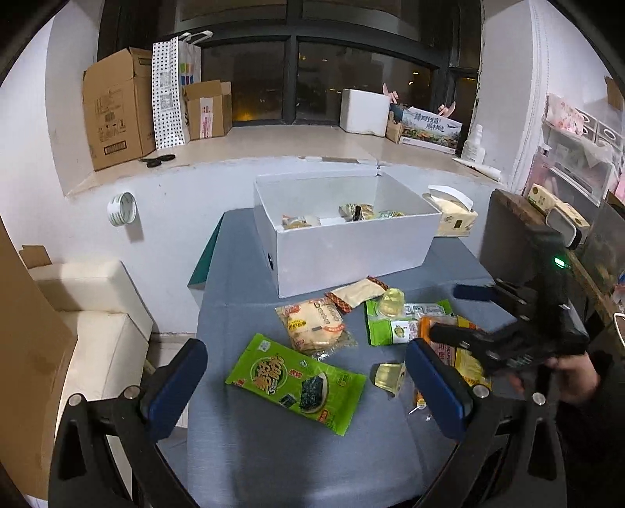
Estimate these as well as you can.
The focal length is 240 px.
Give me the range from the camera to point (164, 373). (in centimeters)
7.4 cm.
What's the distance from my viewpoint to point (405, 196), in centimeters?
44.0 cm.
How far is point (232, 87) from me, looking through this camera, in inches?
29.9 in.
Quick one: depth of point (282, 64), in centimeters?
72.0 cm.
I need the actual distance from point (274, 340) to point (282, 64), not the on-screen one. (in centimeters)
103.8 cm.
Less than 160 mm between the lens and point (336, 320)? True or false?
False.
